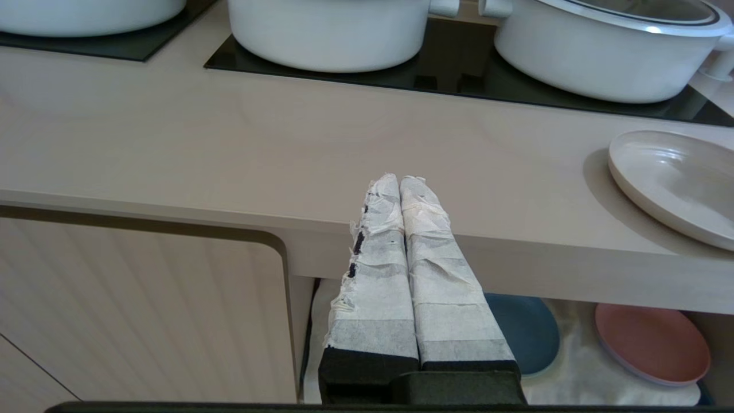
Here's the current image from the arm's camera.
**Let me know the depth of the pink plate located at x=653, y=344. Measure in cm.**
74.2 cm

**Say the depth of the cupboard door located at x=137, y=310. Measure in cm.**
45.1 cm

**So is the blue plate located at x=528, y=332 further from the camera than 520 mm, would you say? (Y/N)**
Y

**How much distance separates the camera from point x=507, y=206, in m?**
0.372 m

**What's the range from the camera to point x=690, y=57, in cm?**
52.4 cm

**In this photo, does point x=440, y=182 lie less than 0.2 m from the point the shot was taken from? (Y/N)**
N

